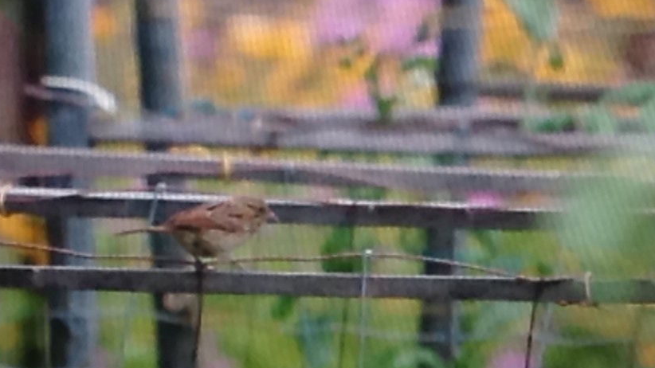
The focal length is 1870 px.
What's the span of the bird along its longest direction? A rough figure will do.
Around 14 centimetres
Please report the distance between the lens and the bird. A rough figure will do.
Around 162 centimetres
